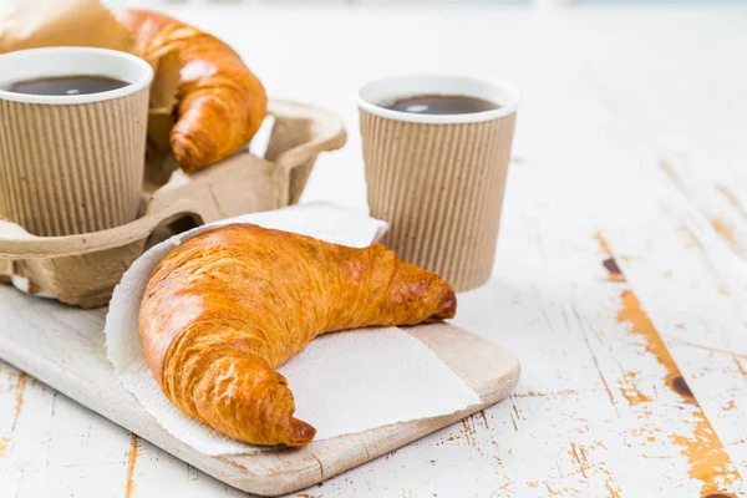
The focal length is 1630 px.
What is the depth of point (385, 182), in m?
0.776
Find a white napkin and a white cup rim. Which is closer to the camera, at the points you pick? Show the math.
White napkin: at (318, 371), depth: about 69.5 cm
White cup rim: at (441, 82), depth: about 79.7 cm
Comparison: 69.5 < 79.7
Closer to the camera: white napkin
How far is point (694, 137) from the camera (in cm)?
104.8
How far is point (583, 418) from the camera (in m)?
0.693
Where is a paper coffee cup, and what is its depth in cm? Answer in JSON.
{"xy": [440, 172], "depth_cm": 76.3}
